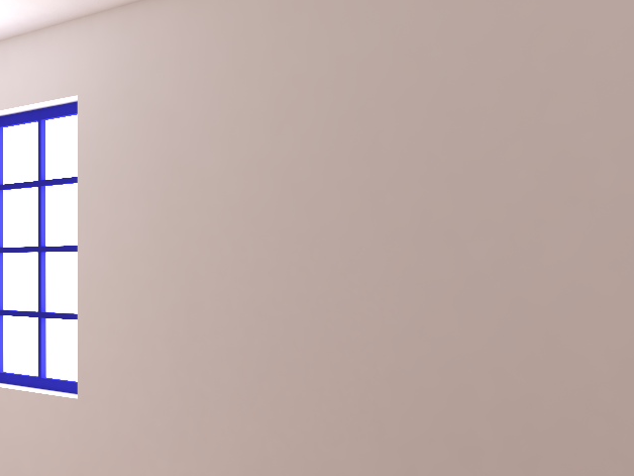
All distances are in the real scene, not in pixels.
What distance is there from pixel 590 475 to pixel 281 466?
1.20 metres

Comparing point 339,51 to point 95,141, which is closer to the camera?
point 339,51

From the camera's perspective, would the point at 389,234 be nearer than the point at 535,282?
No

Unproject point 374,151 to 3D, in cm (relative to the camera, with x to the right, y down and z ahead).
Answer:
(20, -30, 318)

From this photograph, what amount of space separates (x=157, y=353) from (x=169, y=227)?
544mm

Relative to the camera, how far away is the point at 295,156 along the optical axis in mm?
3397

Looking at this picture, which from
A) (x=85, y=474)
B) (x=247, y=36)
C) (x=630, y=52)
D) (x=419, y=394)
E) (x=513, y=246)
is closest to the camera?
(x=630, y=52)

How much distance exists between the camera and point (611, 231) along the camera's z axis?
2.67 m

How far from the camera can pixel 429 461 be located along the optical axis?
3.00m

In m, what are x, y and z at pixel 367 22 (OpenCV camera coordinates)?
(0.18, -0.76, 3.22)

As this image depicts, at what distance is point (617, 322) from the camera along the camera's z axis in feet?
8.69

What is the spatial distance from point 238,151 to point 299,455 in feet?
3.97

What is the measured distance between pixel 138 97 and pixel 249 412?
1477 millimetres

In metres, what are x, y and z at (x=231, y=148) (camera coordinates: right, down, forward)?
(-0.34, -0.36, 3.60)

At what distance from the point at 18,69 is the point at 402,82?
229 centimetres

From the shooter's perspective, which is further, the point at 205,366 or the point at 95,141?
the point at 95,141

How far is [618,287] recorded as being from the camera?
2651 millimetres

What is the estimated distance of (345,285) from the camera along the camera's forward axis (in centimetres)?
324

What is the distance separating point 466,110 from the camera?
2970mm

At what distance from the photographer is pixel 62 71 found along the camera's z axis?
14.1 ft

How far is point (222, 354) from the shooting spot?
3.59m

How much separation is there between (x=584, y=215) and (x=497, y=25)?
67 cm

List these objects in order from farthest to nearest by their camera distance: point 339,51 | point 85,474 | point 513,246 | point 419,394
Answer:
point 85,474, point 339,51, point 419,394, point 513,246
